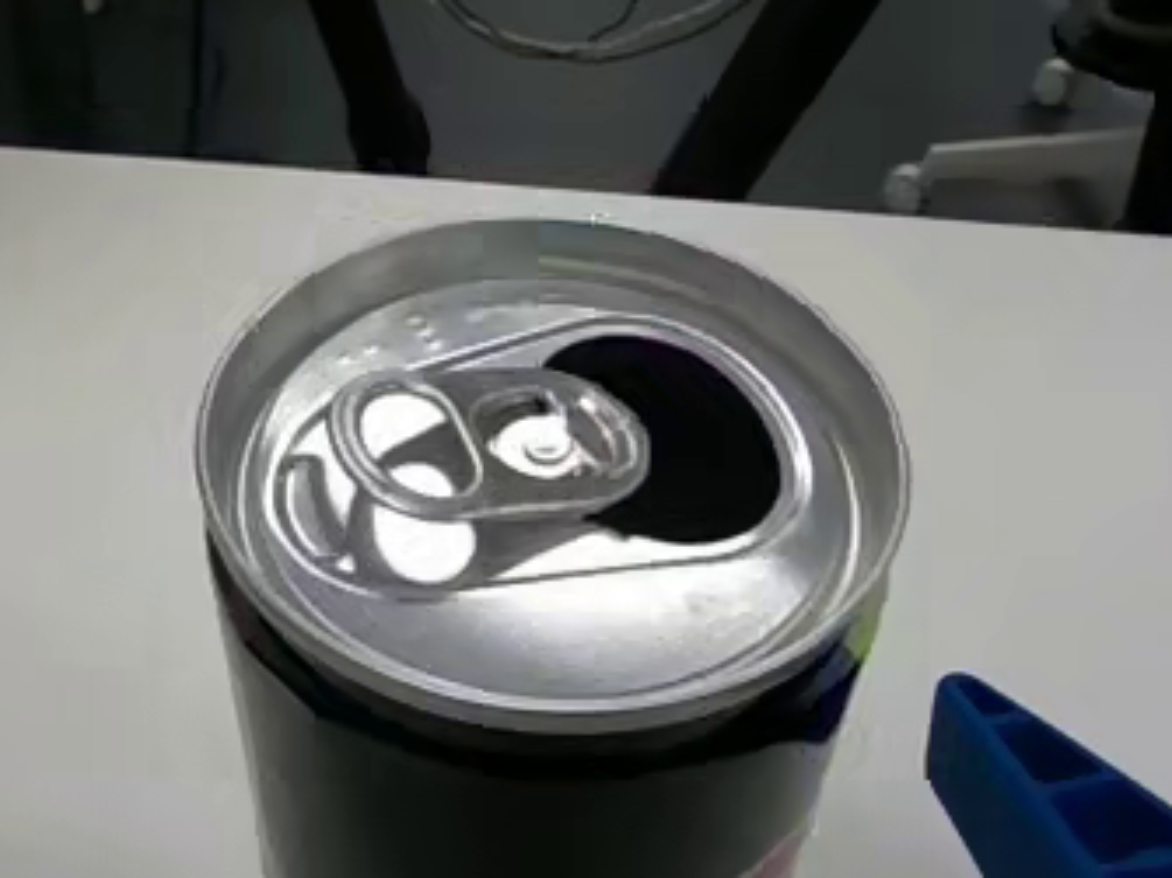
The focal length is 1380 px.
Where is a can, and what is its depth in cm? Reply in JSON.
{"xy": [547, 753], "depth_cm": 8.6}
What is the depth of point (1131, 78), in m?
0.54
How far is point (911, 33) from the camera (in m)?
2.16
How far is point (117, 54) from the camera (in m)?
2.08
